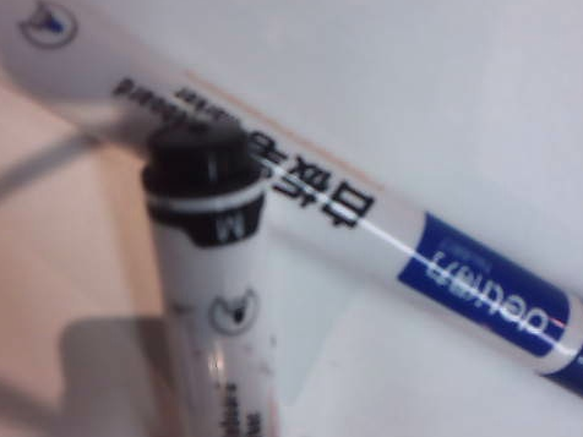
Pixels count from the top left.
is the surface at (361,83) closer than 40 millimetres to the camera
Answer:
Nope.
What's the distance from my viewpoint to the blue marker at (470,283) (mm)? Leave out the unit.
Answer:
92
So how far away from us is the surface at (58,249) in this picture (mm)? Leave out the unit.
Answer:
100
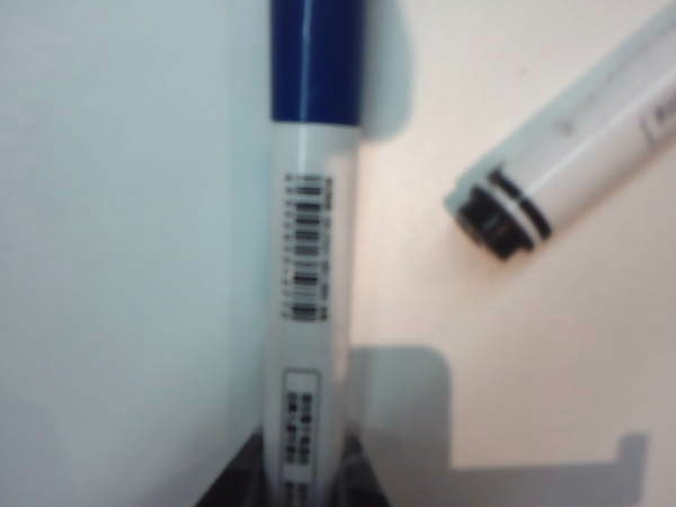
is the barrel at (308,318) closer than 100 millimetres to the camera
Answer:
Yep.
What's the distance from my viewpoint to the surface at (459,304) (mm)? Leave out the unit.
Answer:
99
So how far away from us is the surface at (287,149) in this picture (mm)? Leave out the unit.
Answer:
78
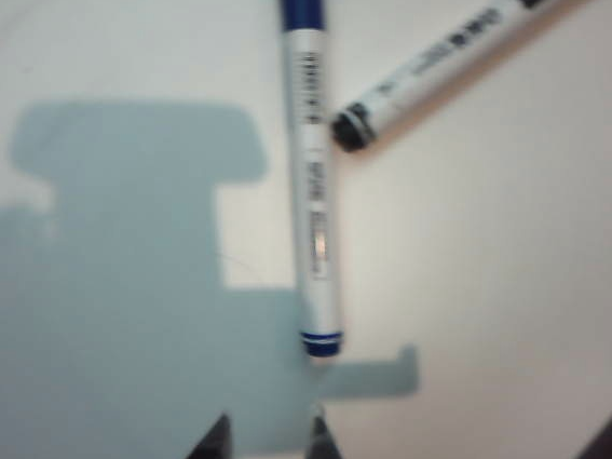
is the blue marker at (312,185) closer than 300 millimetres to the camera
Answer:
Yep.
What's the distance from my viewpoint to the surface at (274,102) (mm)? Leave out the unit.
Answer:
184
So how far away from us is the surface at (497,11) in this picture (mm)? Leave out the unit.
Answer:
180
